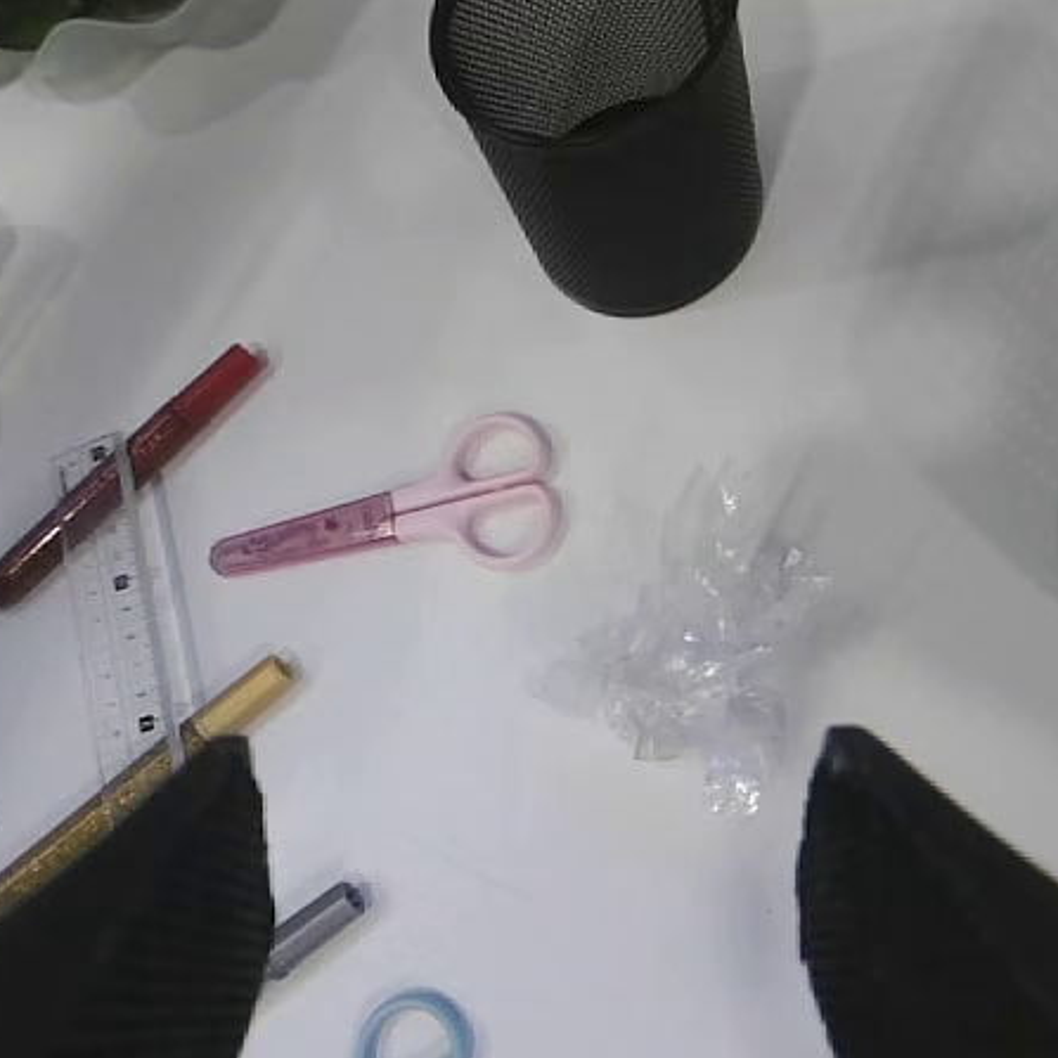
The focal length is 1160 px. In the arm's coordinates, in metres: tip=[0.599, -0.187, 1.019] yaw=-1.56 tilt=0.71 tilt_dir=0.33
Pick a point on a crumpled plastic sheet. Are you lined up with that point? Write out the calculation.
Crumpled plastic sheet: at (687, 649)
Spot straight below the gripper: (716, 786)
Error right in the image ≈ -0.007 m
Error up in the image ≈ 0.040 m
Image right, in the arm's axes = (cos(yaw), sin(yaw)) = (cos(-1.56), sin(-1.56)) = (0.011, -1.000)
Image up, in the arm's axes = (-sin(yaw), cos(yaw)) = (1.000, 0.011)
Move = error right × image right + error up × image up = -0.007 × (0.011, -1.000) + 0.040 × (1.000, 0.011) = (0.040, 0.007) m
New position = tip + move = (0.599, -0.187) + (0.040, 0.007) = (0.639, -0.180) m
Length of the move = √(0.040² + 0.007²) = 0.041 m
Lined up (within 0.02 m)? 0.041 ≥ 0.02, so no
